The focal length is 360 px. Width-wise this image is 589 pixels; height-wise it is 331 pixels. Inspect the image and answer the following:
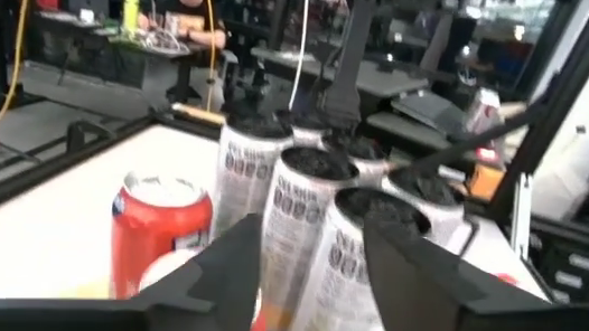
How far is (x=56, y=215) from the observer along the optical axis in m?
0.423

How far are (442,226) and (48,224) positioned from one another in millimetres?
419

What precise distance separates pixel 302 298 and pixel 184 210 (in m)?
0.092

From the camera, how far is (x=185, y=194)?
22.9 cm

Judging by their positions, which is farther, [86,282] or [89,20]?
[89,20]

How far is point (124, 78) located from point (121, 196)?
12.261ft

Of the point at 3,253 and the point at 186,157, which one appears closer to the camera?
the point at 3,253

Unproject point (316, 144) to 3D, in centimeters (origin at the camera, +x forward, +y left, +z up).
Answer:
(30.3, -1.8, 1.7)

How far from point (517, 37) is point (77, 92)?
13.055 ft

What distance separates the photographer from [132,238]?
215 mm

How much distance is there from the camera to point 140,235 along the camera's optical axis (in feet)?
0.698

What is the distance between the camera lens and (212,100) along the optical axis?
2474 millimetres

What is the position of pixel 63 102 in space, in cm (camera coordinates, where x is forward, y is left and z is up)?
(282.4, 187.2, 51.3)

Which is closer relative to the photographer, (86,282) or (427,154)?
(86,282)

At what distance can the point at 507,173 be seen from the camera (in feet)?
2.299

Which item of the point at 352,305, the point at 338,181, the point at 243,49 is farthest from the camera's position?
the point at 243,49

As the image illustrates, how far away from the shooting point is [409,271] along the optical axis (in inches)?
3.03

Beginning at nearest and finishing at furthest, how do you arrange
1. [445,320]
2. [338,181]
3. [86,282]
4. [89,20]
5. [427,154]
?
[445,320] < [338,181] < [86,282] < [427,154] < [89,20]

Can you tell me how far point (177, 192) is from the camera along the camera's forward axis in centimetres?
22.7

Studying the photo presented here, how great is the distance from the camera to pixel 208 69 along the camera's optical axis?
2.434m

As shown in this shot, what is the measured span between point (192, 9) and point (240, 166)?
2.374 metres

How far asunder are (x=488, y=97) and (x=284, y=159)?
98.8cm

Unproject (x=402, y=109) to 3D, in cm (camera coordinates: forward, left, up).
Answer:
(108.2, -31.7, 16.7)
